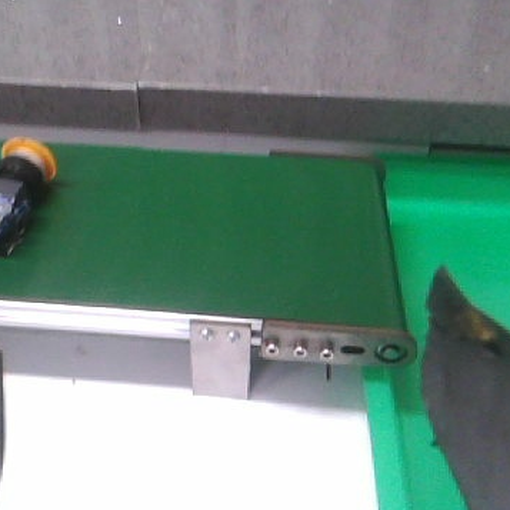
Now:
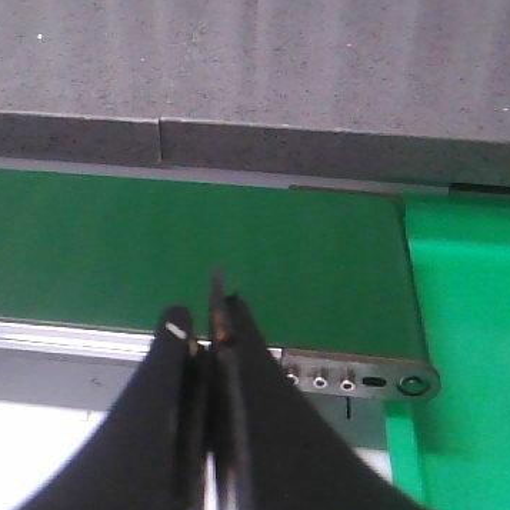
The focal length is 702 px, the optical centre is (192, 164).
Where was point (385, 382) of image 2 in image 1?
[363, 350]
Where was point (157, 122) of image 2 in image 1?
[135, 88]
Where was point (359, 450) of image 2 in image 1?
[338, 413]
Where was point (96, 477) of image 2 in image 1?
on the gripper
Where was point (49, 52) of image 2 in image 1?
[23, 13]
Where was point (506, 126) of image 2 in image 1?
[486, 86]
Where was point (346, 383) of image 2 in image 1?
[325, 352]
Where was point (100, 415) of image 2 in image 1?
[85, 382]
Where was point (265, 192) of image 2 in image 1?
[245, 159]
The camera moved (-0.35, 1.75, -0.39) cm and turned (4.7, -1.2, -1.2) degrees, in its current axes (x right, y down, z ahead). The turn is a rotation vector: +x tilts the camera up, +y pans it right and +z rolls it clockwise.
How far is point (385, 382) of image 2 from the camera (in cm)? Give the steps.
In image 1: (363, 350)
Lens distortion: small
Corrected for the turn = (363, 350) rotated by (-4.7, 1.2, 1.2) degrees = (379, 418)
Shift in y = 418 - 382 = 36 px
Pixels from centre = 418 - 164 = 254 px
Depth = (focal length * move down - pixels from centre * move ahead) / shift = (702 * 1.75 - 254 * (-0.39)) / 36 = (1228.5 - (-99.06)) / 36 = 1327.56 / 36 = 36.9 cm
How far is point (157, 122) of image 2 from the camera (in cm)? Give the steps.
In image 1: (135, 88)
Lens distortion: small
Corrected for the turn = (135, 88) rotated by (-4.7, 1.2, 1.2) degrees = (151, 145)
Shift in y = 145 - 122 = 23 px
Pixels from centre = 145 - 164 = -19 px
Depth = (focal length * move down - pixels from centre * move ahead) / shift = (702 * 1.75 - (-19) * (-0.39)) / 23 = (1228.5 - 7.41) / 23 = 1221.09 / 23 = 53.1 cm
